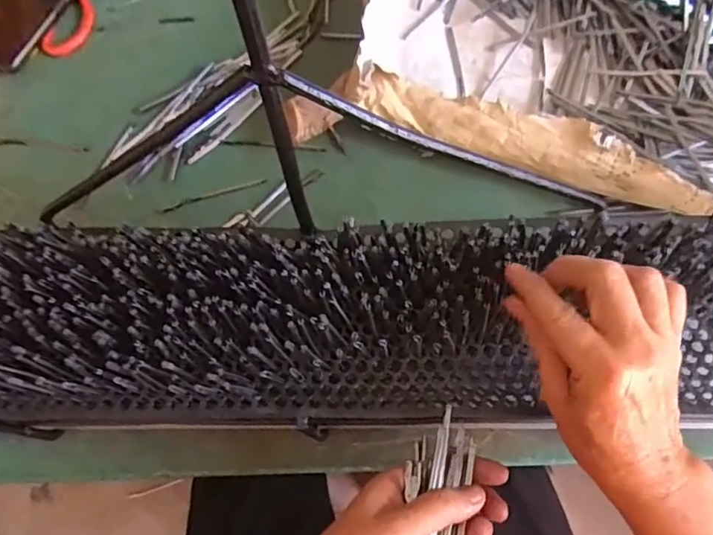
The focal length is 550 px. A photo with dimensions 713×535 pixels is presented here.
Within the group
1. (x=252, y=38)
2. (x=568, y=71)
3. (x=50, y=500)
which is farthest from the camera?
(x=50, y=500)

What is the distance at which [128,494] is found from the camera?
3.342ft

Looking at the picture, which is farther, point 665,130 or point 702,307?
point 665,130

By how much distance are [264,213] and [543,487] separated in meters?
0.365

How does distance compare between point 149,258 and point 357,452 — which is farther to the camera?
point 357,452

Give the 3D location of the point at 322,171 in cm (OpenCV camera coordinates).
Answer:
(-3.0, -8.8, 53.3)

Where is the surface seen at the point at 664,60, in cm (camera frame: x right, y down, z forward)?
(30.0, -19.8, 54.0)

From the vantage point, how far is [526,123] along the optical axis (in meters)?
0.484

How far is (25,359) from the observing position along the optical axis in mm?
361

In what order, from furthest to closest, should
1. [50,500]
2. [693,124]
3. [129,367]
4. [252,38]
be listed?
[50,500] → [693,124] → [129,367] → [252,38]

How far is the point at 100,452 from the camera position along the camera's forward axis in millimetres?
438

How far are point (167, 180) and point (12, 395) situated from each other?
23.9 cm

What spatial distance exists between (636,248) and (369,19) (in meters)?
0.314

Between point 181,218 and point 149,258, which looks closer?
point 149,258

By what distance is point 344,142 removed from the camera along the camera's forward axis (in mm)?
544

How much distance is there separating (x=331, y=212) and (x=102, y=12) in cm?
36.5

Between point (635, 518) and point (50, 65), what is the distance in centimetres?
67.9

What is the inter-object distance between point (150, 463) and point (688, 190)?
0.490 meters

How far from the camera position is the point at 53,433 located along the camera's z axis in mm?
446

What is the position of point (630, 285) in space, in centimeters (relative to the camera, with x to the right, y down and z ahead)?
(13.8, 1.0, 27.0)

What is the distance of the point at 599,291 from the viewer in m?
0.271

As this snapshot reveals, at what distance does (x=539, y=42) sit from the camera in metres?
0.571

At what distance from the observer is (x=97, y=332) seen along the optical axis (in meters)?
0.357
